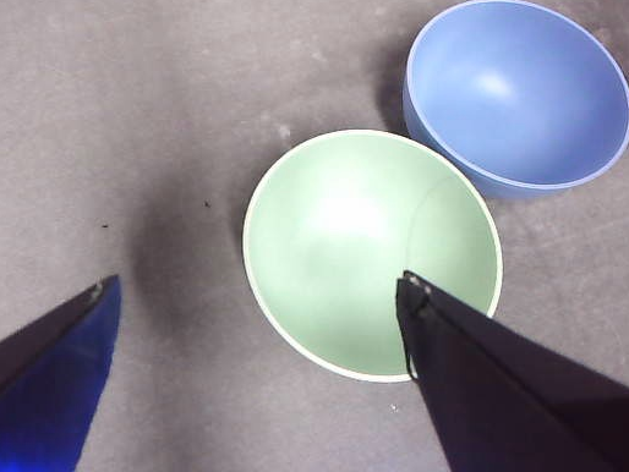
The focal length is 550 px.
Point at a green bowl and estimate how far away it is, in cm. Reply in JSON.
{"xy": [357, 206], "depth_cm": 39.5}
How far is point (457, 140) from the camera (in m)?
0.435
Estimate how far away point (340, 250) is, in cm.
39.2
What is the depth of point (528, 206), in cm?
41.9
